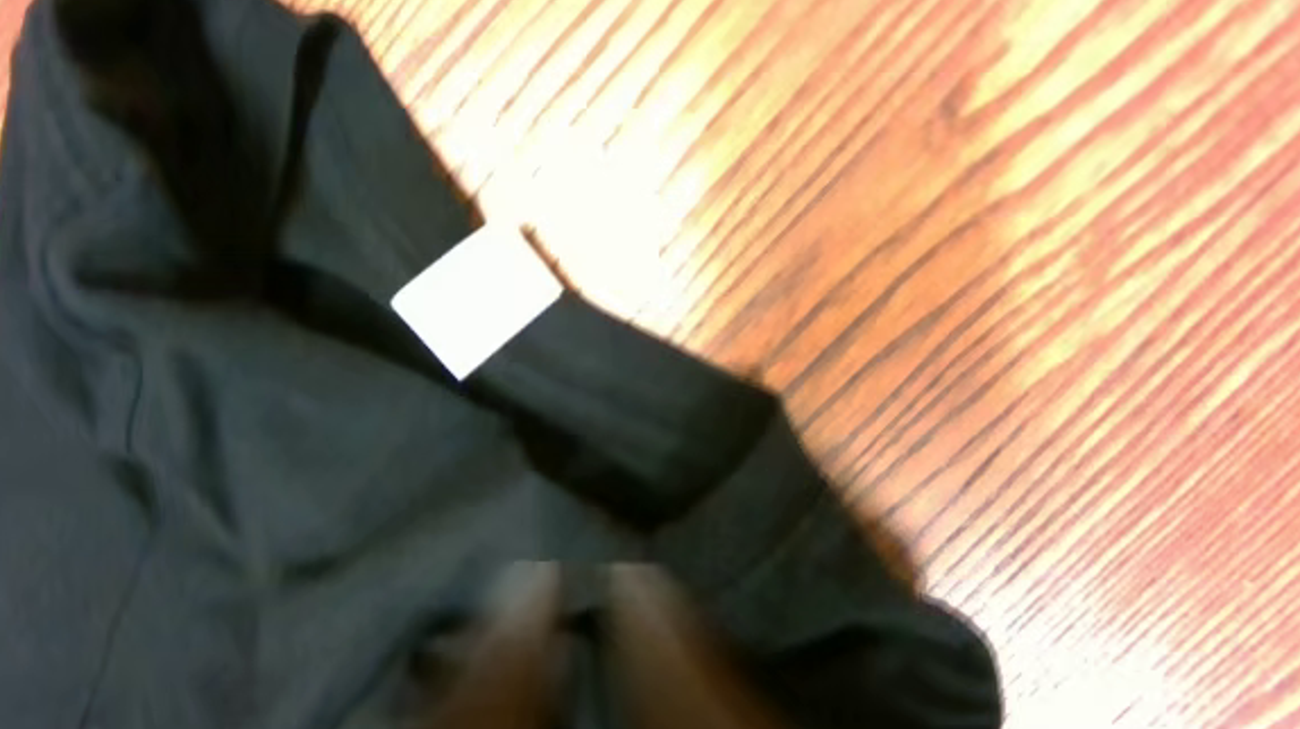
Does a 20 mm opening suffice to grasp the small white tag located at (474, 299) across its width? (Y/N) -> N
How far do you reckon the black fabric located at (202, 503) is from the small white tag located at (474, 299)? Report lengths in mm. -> 96 mm
